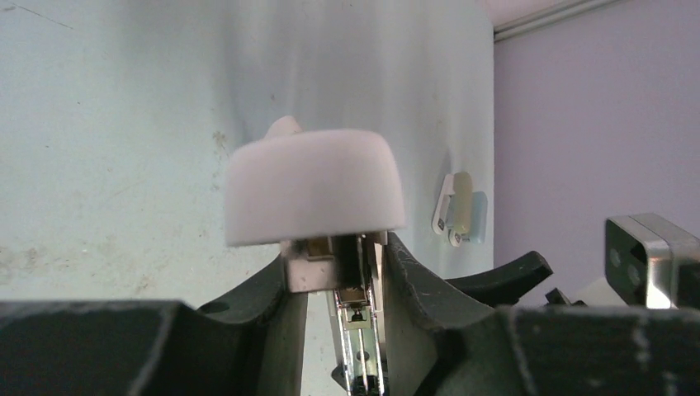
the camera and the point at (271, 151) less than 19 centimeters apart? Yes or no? yes
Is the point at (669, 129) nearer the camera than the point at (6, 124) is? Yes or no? no
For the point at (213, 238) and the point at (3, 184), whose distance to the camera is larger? the point at (213, 238)
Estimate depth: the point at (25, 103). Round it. roughly 20 centimeters
